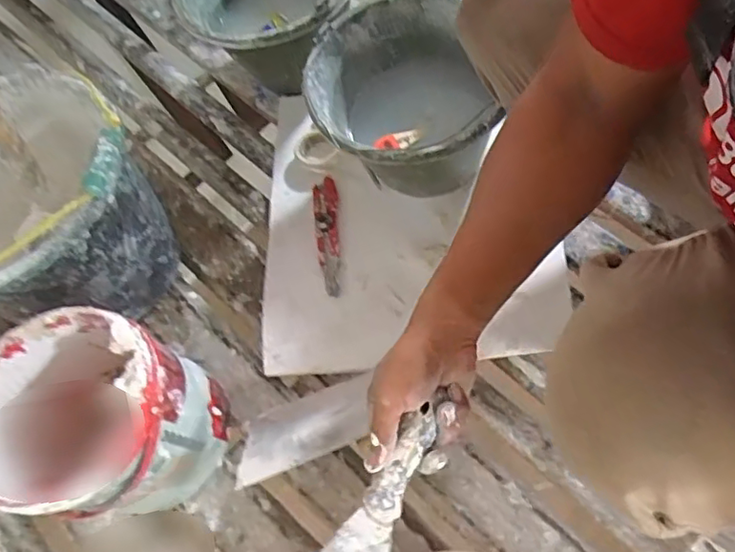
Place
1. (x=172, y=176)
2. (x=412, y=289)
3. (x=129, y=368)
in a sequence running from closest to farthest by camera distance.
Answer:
(x=129, y=368) → (x=412, y=289) → (x=172, y=176)

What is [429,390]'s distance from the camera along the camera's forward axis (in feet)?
1.57

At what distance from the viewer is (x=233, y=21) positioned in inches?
33.26

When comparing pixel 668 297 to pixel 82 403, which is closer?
pixel 668 297

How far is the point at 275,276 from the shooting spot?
0.77 meters

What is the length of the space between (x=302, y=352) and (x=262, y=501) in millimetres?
164

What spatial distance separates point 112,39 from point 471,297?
2.829 ft

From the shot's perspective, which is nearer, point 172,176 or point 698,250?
point 698,250

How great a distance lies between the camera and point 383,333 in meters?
0.71

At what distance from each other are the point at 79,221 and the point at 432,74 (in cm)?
45.8

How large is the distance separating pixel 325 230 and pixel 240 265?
13.0 cm

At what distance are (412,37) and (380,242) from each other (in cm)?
27.2

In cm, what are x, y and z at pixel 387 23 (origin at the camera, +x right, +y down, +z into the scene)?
(2.6, -32.1, 72.7)

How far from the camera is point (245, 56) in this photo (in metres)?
0.77

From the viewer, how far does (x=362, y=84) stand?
2.447 feet

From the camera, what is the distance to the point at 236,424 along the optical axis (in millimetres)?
730

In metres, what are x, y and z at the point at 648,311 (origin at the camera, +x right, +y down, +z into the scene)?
(0.149, 0.019, 0.294)

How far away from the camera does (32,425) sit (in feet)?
2.37

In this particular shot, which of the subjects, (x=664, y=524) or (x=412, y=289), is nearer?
(x=664, y=524)

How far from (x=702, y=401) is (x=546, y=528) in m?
0.40

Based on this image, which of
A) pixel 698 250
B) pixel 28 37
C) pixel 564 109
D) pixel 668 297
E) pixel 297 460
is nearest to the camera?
pixel 668 297

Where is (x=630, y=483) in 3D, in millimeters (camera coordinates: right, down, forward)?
(136, 107, 292)

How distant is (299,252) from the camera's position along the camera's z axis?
2.546ft
